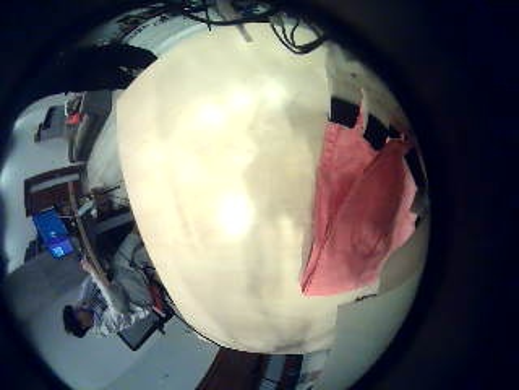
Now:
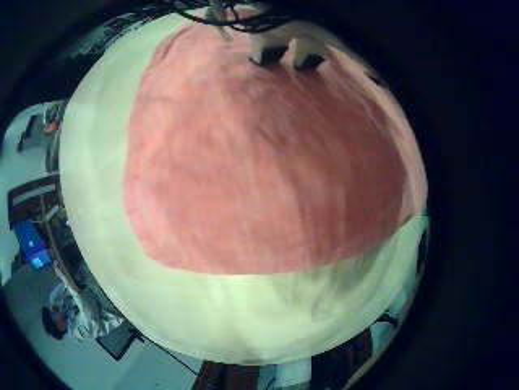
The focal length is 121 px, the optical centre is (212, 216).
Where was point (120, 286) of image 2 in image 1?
[225, 302]
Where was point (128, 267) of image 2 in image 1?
[261, 291]
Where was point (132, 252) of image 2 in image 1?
[276, 284]
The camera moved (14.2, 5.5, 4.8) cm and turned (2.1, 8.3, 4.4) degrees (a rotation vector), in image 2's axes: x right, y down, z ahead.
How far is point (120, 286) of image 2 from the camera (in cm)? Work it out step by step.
In image 1: (225, 302)
Lens distortion: too large to triangulate
Depth by eye ~ 13.5 cm
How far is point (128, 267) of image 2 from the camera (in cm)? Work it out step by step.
In image 1: (261, 291)
Lens distortion: too large to triangulate
Depth by eye ~ 10.5 cm
